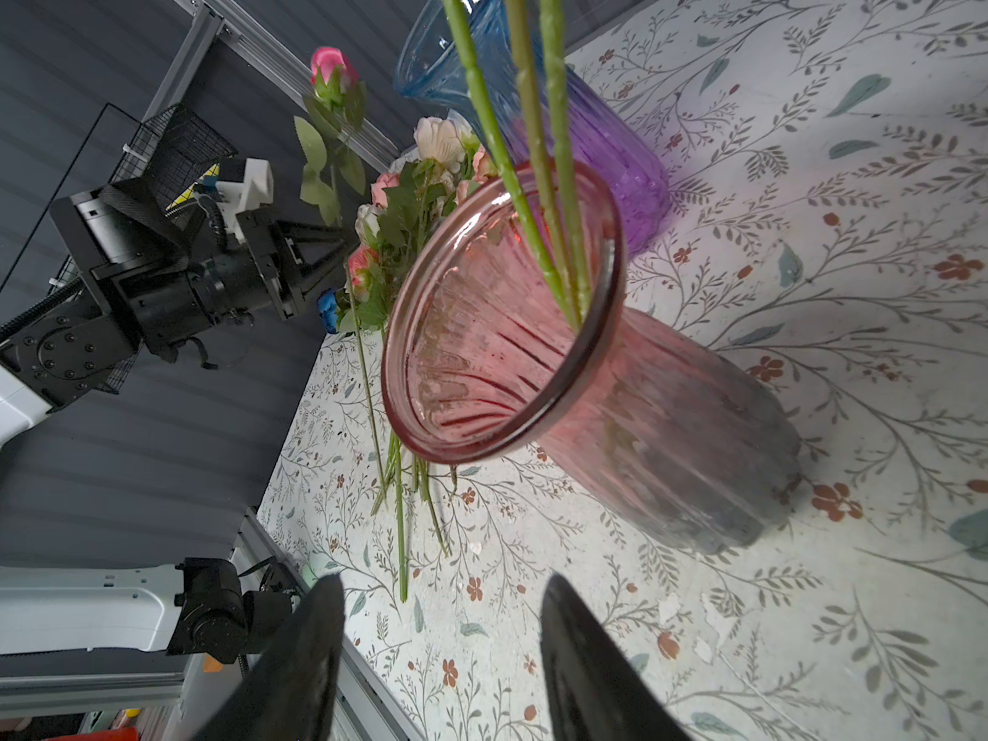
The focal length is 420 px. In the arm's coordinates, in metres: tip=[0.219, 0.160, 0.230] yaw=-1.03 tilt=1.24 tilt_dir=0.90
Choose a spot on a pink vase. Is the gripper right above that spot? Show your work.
Pink vase: pixel (672, 442)
Going straight down, the gripper lands at: (731, 640)
Gap right in the picture ≈ 0.034 m (as if seen from straight overhead; perspective puts the point's pixel left of the landing spot)
Gap up in the picture ≈ 0.055 m
Picture right, in the arm's axes = (cos(yaw), sin(yaw)) = (cos(-1.03), sin(-1.03)) = (0.515, -0.857)
Picture up, in the arm's axes = (-sin(yaw), cos(yaw)) = (0.857, 0.515)
Move = gap right × picture right + gap up × picture up = 0.034 × (0.515, -0.857) + 0.055 × (0.857, 0.515) = (0.065, -0.001) m
New position = tip + move = (0.219, 0.160) + (0.065, -0.001) = (0.284, 0.159) m
Distance to move = √(0.065² + (-0.001)²) = 0.065 m
Lined up (within 0.02 m)? 0.065 ≥ 0.02, so no
